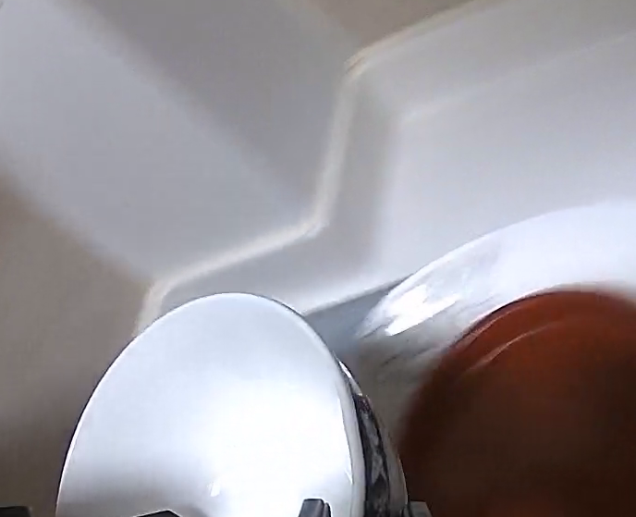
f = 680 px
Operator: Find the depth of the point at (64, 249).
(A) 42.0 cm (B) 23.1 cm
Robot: A
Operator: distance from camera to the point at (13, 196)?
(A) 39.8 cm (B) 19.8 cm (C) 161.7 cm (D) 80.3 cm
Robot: A
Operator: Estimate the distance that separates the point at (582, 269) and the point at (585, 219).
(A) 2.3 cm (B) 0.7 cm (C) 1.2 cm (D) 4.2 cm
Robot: A
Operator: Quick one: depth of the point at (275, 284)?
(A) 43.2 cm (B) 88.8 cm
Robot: A
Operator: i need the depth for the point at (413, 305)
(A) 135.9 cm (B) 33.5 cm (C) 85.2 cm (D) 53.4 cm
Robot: B
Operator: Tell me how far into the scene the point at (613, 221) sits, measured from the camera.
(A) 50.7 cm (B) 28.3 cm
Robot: B
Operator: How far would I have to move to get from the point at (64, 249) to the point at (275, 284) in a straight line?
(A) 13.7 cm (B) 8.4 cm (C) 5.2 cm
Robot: A
